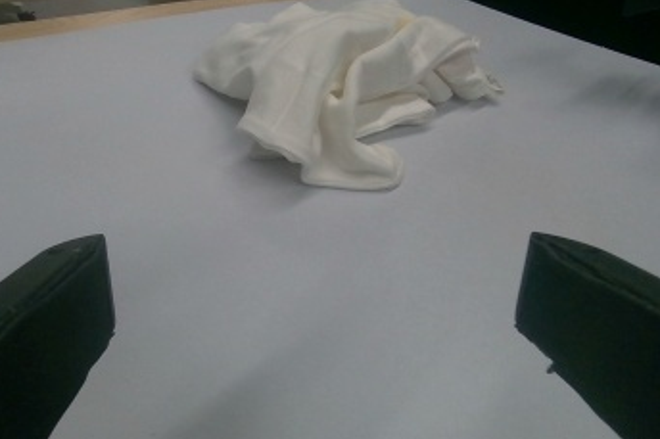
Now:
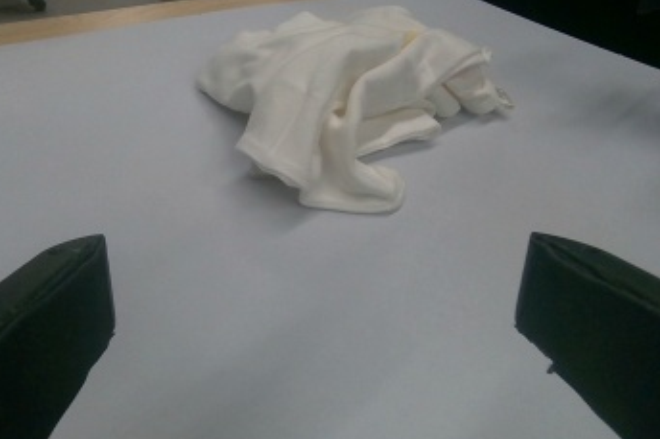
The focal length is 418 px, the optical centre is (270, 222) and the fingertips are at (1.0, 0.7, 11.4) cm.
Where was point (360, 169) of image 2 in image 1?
[359, 147]
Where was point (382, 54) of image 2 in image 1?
[377, 37]
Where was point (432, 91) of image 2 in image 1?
[425, 75]
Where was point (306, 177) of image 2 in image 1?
[307, 152]
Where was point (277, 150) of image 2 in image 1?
[278, 127]
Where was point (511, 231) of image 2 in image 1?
[507, 211]
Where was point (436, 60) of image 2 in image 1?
[428, 45]
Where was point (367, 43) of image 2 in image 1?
[362, 25]
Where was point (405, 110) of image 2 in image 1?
[399, 95]
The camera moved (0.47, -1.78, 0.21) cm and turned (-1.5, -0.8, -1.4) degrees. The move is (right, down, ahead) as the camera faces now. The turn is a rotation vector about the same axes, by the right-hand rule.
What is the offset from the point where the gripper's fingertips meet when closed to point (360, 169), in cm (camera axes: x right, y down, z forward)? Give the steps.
Same point in image 1: (359, 147)
Lens distortion: small
With the camera's turn undone = (359, 147) rotated by (1.5, 0.8, 1.4) degrees = (368, 138)
Disparity in y = 138 - 169 = -31 px
Pixels from centre = 138 - 222 = -84 px
Depth = (focal length * move down - pixels from centre * move ahead) / disparity = (418 * (-1.78) - (-84) * 0.21) / (-31) = (-744.04 - (-17.64)) / (-31) = -726.4 / (-31) = 23.4 cm
Right of the camera = (x - centre x) * depth / focal length = (360 - 270) * 23.4 / 418 = 5.0 cm
Down from the camera = (y - centre y) * depth / focal length = (169 - 222) * 23.4 / 418 = -3.0 cm
From the fingertips = (right, down, depth) - fingertips = (5.0, -3.0, 23.4) - (1.0, 0.7, 11.4) = (4.0, -3.7, 12.0) cm
Between the fingers? no
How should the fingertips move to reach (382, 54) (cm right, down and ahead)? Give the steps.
Same point in image 1: (377, 37)
Lens distortion: small
With the camera's turn undone = (377, 37) rotated by (1.5, 0.8, 1.4) degrees = (389, 26)
Disparity in y = 26 - 54 = -28 px
Pixels from centre = 26 - 222 = -196 px
Depth = (focal length * move down - pixels from centre * move ahead) / disparity = (418 * (-1.78) - (-196) * 0.21) / (-28) = (-744.04 - (-41.16)) / (-28) = -702.88 / (-28) = 25.1 cm
Right of the camera = (x - centre x) * depth / focal length = (382 - 270) * 25.1 / 418 = 6.7 cm
Down from the camera = (y - centre y) * depth / focal length = (54 - 222) * 25.1 / 418 = -10.1 cm
From the fingertips = (right, down, depth) - fingertips = (6.7, -10.1, 25.1) - (1.0, 0.7, 11.4) = (5.7, -10.8, 13.7) cm
Between the fingers? no
